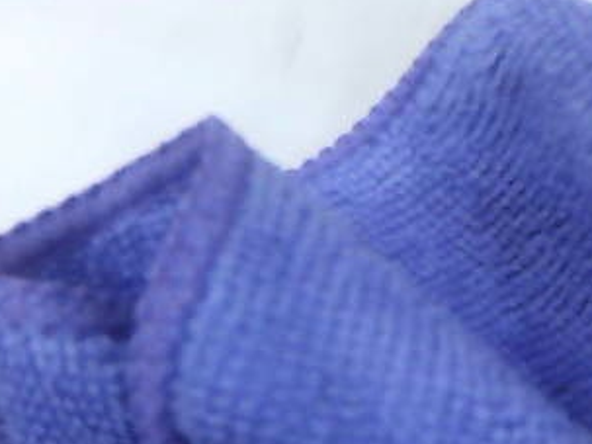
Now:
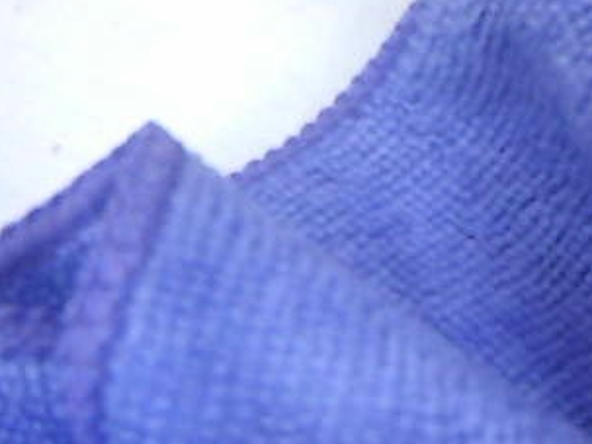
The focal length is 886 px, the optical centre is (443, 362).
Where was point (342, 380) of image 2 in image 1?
moved
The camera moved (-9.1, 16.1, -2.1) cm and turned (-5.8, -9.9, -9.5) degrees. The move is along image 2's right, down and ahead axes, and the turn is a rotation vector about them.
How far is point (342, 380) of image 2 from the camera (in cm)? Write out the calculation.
Match in image 1: it moved, so can't triangulate
Depth by eye ≈ 8.8 cm
